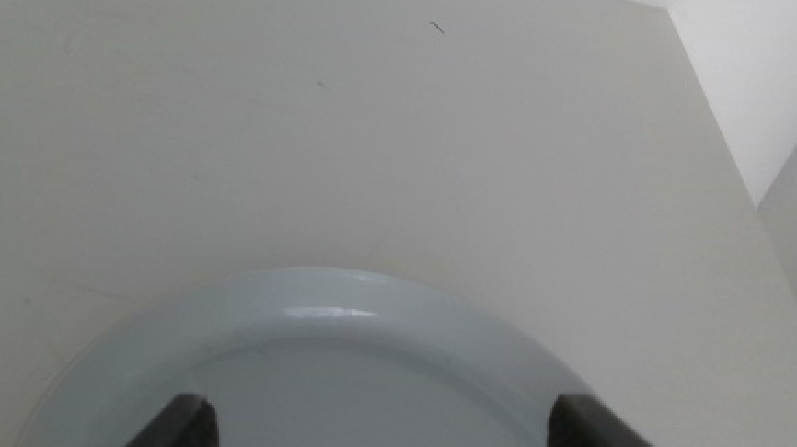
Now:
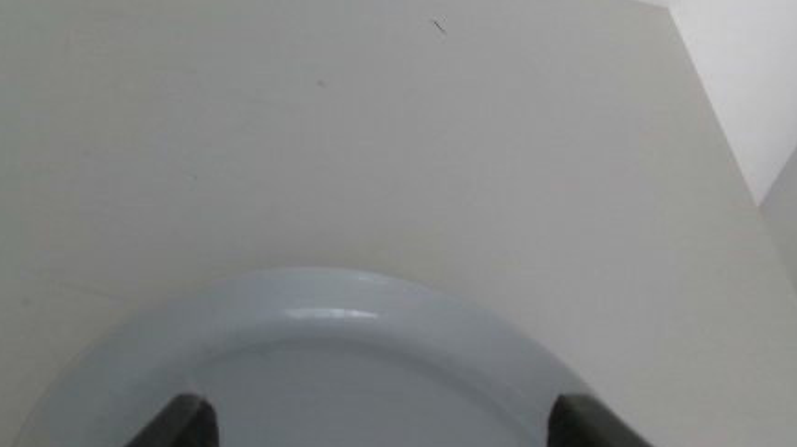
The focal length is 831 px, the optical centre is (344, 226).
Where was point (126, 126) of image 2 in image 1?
[126, 126]
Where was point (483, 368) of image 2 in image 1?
[482, 368]
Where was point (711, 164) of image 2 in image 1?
[709, 165]
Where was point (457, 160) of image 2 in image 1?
[456, 161]
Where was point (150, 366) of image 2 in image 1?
[150, 366]
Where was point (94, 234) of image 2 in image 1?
[95, 234]
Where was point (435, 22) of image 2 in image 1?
[434, 24]
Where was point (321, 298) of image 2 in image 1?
[321, 298]
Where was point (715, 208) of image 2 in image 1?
[713, 209]
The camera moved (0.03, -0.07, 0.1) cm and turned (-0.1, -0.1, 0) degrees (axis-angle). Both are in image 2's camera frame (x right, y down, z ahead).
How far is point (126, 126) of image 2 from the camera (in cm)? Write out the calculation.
Match in image 1: (126, 126)
Lens distortion: small
Corrected for the turn = (126, 126) rotated by (0.1, 0.1, 0) degrees = (128, 125)
Shift in x = 128 − 126 = 2 px, too small to triangulate
Depth by eye ≈ 37.1 cm
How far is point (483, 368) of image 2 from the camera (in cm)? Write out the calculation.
Match in image 1: (482, 368)
Lens distortion: small
Corrected for the turn = (482, 368) rotated by (0.1, 0.1, 0) degrees = (483, 367)
Shift in y = 367 − 368 = -1 px, too small to triangulate
Depth by eye ≈ 28.8 cm
